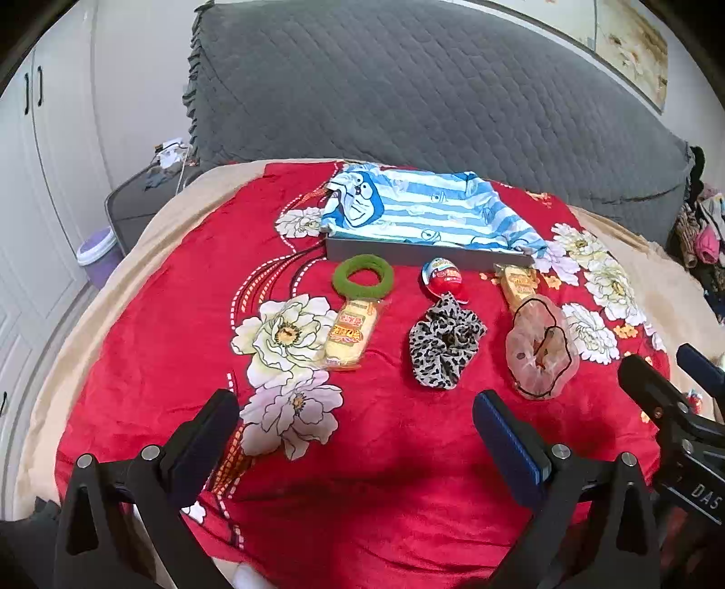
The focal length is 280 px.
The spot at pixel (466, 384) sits 25.4 cm from the camera.
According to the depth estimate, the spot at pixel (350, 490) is 18.6 cm from the camera.
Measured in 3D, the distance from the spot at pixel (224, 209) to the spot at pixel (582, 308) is 62.5 cm.
